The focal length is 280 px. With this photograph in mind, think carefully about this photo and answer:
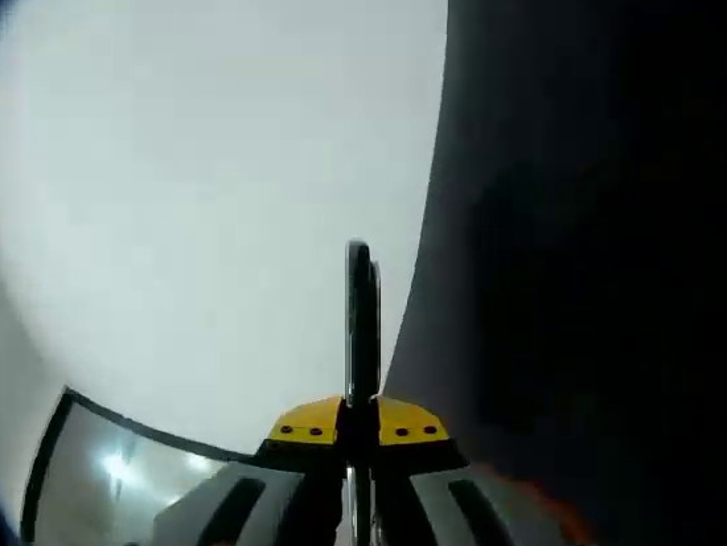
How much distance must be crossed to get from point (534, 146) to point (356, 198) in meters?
0.274

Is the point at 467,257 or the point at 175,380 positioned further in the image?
the point at 175,380

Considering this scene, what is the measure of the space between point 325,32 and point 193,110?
20.9cm

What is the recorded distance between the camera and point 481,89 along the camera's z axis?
197 millimetres

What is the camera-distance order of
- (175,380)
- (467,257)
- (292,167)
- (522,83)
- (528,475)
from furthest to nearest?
(175,380) > (292,167) > (467,257) > (522,83) > (528,475)

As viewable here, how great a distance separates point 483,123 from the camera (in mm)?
204

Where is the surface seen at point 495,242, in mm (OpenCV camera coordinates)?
(103, -23, 200)

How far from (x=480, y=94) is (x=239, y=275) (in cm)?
43.1

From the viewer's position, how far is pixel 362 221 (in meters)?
0.405

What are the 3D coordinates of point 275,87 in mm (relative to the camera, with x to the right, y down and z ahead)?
(-114, -238, 291)

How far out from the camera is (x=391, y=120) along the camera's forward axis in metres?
0.328

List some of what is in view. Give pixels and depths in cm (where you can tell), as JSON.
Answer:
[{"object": "glass panel", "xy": [101, 479]}, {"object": "white wall", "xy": [206, 188], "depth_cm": 35.6}, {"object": "phone", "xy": [361, 327]}]

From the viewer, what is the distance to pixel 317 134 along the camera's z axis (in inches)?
13.06

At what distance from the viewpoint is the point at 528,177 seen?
153 mm

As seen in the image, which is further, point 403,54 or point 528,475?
point 403,54

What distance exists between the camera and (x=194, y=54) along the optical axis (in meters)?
0.242

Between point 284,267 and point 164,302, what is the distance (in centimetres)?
28.6

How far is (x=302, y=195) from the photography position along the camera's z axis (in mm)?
377
